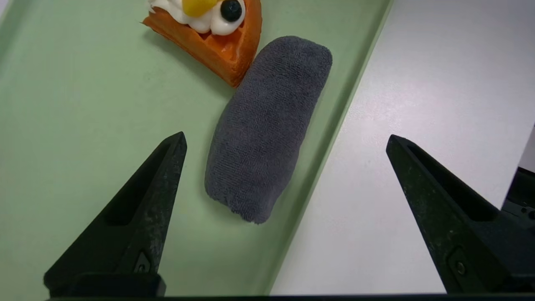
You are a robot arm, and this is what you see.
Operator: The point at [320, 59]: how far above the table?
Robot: approx. 4.1 cm
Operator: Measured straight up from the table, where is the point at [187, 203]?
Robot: approx. 0.0 cm
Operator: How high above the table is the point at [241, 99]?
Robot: approx. 4.5 cm
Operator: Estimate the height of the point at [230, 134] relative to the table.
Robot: approx. 4.7 cm
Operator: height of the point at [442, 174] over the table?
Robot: approx. 11.5 cm
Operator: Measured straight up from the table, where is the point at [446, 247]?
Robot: approx. 12.6 cm
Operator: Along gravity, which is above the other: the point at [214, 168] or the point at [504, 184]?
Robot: the point at [214, 168]
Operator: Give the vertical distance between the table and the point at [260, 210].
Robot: approx. 4.7 cm
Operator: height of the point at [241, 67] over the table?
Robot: approx. 3.2 cm
